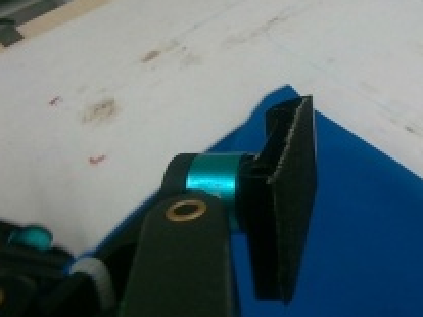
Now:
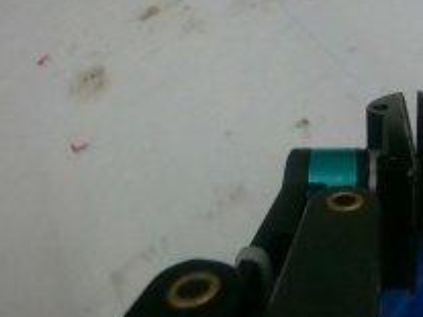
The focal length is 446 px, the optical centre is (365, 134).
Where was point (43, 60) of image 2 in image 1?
[55, 101]
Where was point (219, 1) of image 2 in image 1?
[212, 40]
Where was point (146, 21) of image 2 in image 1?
[148, 62]
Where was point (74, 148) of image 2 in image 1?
[92, 160]
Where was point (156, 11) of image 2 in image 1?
[156, 53]
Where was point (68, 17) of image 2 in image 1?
[74, 67]
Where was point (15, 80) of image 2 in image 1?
[28, 119]
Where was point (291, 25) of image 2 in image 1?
[277, 50]
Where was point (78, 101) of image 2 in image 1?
[92, 126]
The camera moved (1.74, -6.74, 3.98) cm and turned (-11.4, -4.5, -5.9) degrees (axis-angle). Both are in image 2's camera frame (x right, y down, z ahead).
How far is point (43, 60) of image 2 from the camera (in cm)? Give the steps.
Match in image 1: (55, 101)
Lens distortion: small
With the camera's turn undone = (55, 101) rotated by (11.4, 4.5, 5.9) degrees = (102, -17)
Parallax in y = -17 − 60 = -77 px
Pixels from centre = -17 − 134 = -151 px
Depth = (focal length × move down − pixels from centre × move ahead) ÷ parallax = (446 × (-6.74) − (-151) × 3.98) ÷ (-77) = (-3006.04 − (-600.98)) ÷ (-77) = -2405.06 ÷ (-77) = 31.2 cm
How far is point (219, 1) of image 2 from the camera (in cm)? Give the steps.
Match in image 1: (212, 40)
Lens distortion: small
With the camera's turn undone = (212, 40) rotated by (11.4, 4.5, 5.9) degrees = (257, -69)
Parallax in y = -69 − 1 = -70 px
Pixels from centre = -69 − 134 = -203 px
Depth = (focal length × move down − pixels from centre × move ahead) ÷ parallax = (446 × (-6.74) − (-203) × 3.98) ÷ (-70) = (-3006.04 − (-807.94)) ÷ (-70) = -2198.1 ÷ (-70) = 31.4 cm
